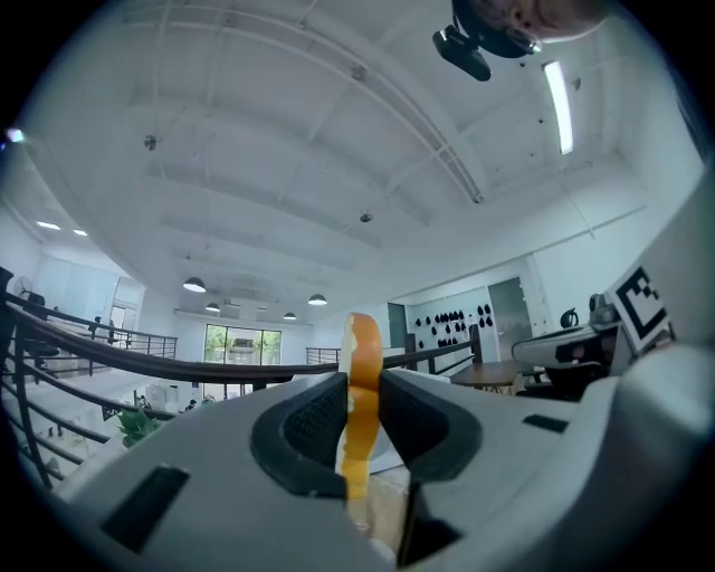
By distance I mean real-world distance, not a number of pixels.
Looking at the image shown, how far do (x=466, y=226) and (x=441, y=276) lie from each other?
3.474 ft

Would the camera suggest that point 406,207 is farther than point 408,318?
No

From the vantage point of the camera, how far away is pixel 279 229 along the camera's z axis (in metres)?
3.530

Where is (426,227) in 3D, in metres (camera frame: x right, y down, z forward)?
(1.409, -1.253, 3.381)

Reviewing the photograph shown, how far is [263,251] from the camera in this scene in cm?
405.6

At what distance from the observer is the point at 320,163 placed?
2.008m

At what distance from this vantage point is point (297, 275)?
5.304 meters

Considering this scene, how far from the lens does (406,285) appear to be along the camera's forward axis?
12.200 ft

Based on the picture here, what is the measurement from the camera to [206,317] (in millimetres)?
4845

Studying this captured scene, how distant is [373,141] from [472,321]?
135.58 inches

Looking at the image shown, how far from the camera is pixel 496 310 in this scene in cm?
357.0

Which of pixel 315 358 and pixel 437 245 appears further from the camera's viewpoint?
pixel 315 358

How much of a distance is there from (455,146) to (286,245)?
13.245ft

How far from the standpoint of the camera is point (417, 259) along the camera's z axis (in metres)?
3.543

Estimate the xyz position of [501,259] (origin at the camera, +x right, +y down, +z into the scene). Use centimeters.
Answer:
(225.5, -41.6, 223.5)

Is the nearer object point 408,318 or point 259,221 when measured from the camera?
point 259,221

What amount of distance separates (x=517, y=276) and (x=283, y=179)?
17.796ft

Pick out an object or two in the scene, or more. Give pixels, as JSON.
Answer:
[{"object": "toast", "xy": [360, 370]}]
